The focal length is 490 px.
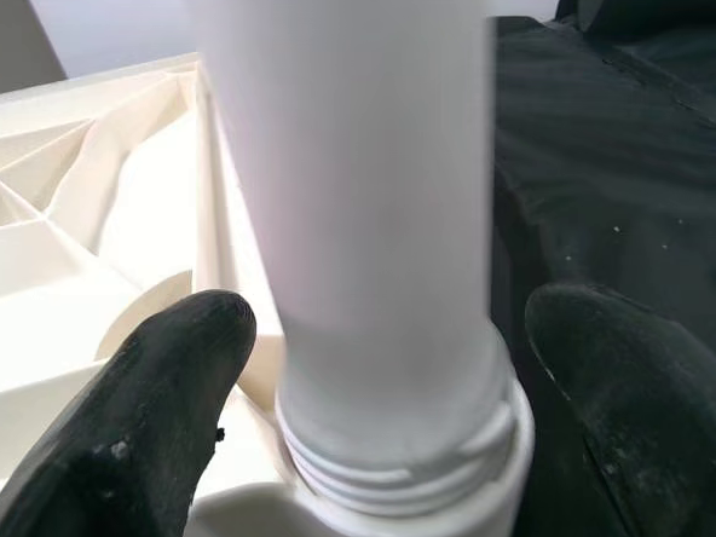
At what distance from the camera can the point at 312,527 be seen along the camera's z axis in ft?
0.308

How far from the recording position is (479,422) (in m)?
0.078

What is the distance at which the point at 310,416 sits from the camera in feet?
0.279

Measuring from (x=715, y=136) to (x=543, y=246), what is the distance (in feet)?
0.484

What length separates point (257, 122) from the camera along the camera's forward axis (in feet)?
0.208

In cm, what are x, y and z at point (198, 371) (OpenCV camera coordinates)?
(-2.5, 1.6, 7.6)

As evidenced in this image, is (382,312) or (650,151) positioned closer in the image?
(382,312)

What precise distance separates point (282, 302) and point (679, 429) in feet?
0.196

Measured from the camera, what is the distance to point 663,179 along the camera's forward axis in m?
0.232

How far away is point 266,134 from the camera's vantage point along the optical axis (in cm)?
6.4

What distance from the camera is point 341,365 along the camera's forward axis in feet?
0.254

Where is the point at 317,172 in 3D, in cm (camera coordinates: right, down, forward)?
(-0.5, -1.3, 6.5)

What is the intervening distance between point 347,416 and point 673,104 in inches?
12.61

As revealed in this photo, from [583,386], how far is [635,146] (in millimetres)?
230

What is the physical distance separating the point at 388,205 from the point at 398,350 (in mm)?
25

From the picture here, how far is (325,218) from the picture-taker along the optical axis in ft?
0.226

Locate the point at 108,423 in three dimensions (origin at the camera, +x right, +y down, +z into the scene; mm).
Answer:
(-30, 19, 58)

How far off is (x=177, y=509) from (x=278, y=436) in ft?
0.133

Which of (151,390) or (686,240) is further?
(686,240)

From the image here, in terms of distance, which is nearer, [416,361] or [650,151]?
[416,361]

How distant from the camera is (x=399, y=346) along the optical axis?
0.248 ft
